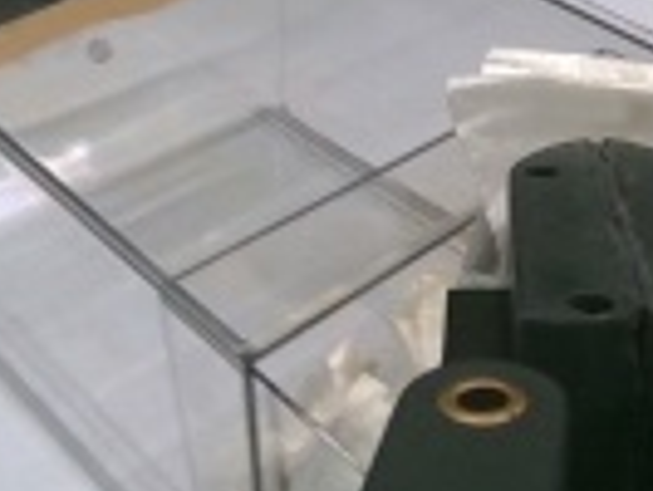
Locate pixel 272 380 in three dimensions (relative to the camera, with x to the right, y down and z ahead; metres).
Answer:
(-0.009, 0.025, 0.207)

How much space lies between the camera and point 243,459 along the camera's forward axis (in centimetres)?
23.0

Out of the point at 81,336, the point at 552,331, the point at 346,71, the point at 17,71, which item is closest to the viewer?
the point at 552,331

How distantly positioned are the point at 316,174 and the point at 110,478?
0.153 metres

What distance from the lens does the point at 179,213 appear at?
0.401m

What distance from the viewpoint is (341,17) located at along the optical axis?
387 millimetres

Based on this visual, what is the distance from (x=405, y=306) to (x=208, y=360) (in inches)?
2.26

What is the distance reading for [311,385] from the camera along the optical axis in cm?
26.0

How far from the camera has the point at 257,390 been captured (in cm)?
20.7

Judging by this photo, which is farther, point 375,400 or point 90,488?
point 90,488

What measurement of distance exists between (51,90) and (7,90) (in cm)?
1.7

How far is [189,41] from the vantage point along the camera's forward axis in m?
0.401

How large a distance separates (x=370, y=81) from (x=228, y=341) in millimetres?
204

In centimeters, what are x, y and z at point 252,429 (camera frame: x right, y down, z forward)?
(-1.3, 3.6, 21.6)

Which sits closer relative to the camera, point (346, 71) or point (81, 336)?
point (81, 336)

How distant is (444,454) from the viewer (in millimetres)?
66

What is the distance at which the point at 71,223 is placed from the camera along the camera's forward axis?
0.239m
